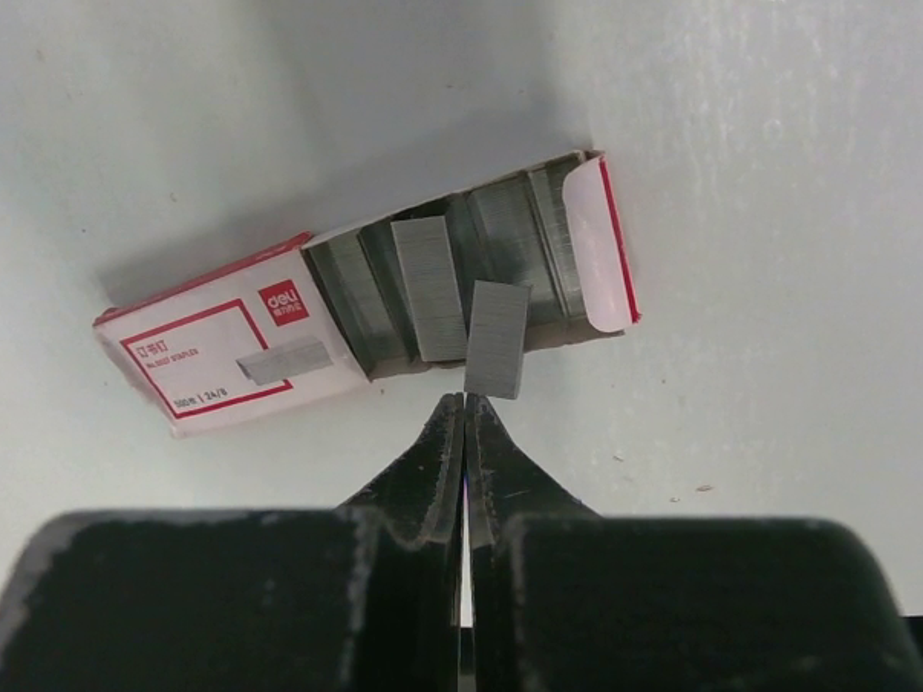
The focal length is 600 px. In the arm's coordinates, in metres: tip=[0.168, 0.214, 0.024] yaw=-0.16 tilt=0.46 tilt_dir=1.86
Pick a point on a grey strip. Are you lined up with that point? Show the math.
Grey strip: pixel (498, 337)
Going straight down, the gripper lands at: (474, 387)
Offset right in the image: about 0.009 m
Offset up in the image: about 0.021 m
Image right, in the arm's axes = (cos(yaw), sin(yaw)) = (cos(-0.16), sin(-0.16)) = (0.987, -0.159)
Image up, in the arm's axes = (-sin(yaw), cos(yaw)) = (0.159, 0.987)
Move = offset right * image right + offset up * image up = 0.009 * (0.987, -0.159) + 0.021 * (0.159, 0.987) = (0.012, 0.019) m
New position = tip + move = (0.168, 0.214) + (0.012, 0.019) = (0.180, 0.233) m
Distance to move = sqrt(0.012^2 + 0.019^2) = 0.022 m
Lined up (within 0.02 m)? 0.022 >= 0.02, so no
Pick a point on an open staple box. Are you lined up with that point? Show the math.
Open staple box: pixel (234, 352)
Going straight down, the gripper lands at: (474, 387)
Offset right in the image: about -0.059 m
Offset up in the image: about 0.012 m
Image right, in the arm's axes = (cos(yaw), sin(yaw)) = (cos(-0.16), sin(-0.16)) = (0.987, -0.159)
Image up, in the arm's axes = (-sin(yaw), cos(yaw)) = (0.159, 0.987)
Move = offset right * image right + offset up * image up = -0.059 * (0.987, -0.159) + 0.012 * (0.159, 0.987) = (-0.056, 0.021) m
New position = tip + move = (0.168, 0.214) + (-0.056, 0.021) = (0.112, 0.235) m
Distance to move = sqrt((-0.056)^2 + 0.021^2) = 0.060 m
Lined up (within 0.02 m)? 0.060 >= 0.02, so no
